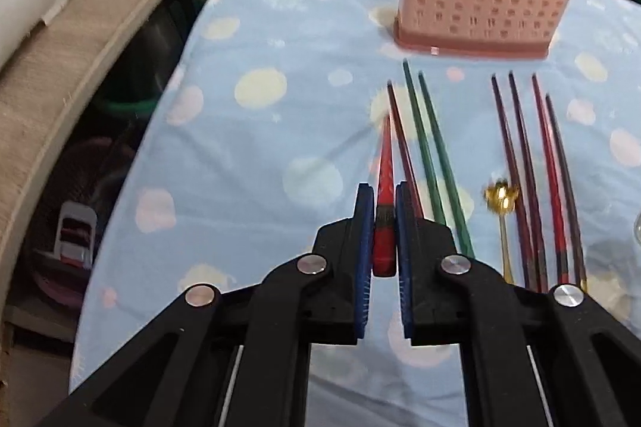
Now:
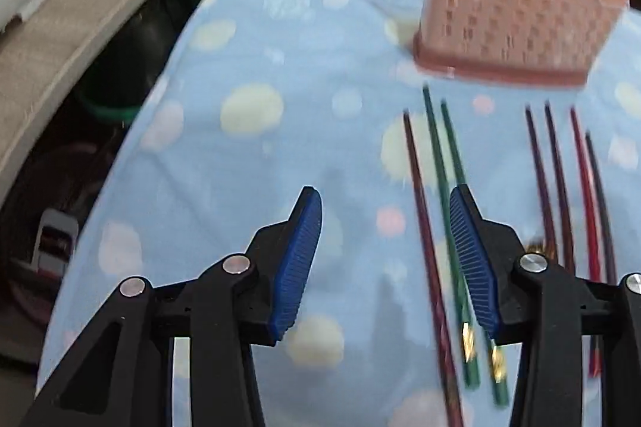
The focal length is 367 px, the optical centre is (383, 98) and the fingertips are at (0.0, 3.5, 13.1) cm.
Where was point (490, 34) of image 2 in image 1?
[456, 15]
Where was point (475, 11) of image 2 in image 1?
out of view
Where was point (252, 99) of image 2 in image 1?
[259, 79]
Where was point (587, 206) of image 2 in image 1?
[547, 155]
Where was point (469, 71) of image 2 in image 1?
[443, 48]
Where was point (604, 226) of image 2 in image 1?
[564, 172]
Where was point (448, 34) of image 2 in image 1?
[421, 17]
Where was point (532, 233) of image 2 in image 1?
[499, 176]
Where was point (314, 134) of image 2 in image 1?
[314, 103]
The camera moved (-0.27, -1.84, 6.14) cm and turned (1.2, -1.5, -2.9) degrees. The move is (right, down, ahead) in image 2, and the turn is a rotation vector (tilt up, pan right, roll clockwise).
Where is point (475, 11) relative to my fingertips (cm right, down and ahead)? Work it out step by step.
Match in image 1: out of view, so can't triangulate
Estimated depth: about 28.6 cm
Right of the camera: about 7.5 cm
Down from the camera: about -7.1 cm
From the fingertips = (right, down, depth) - fingertips = (7.5, -7.1, 28.6) - (0.0, 3.5, 13.1) = (7.5, -10.6, 15.5) cm
Would closing now pinch that exact spot? no
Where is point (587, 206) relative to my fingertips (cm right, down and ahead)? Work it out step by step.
Match in image 1: (547, 155)
Lens distortion: too large to triangulate
Estimated depth: about 24.9 cm
Right of the camera: about 16.1 cm
Down from the camera: about 8.6 cm
From the fingertips = (right, down, depth) - fingertips = (16.1, 8.6, 24.9) - (0.0, 3.5, 13.1) = (16.1, 5.1, 11.8) cm
Would closing now pinch that exact spot? no
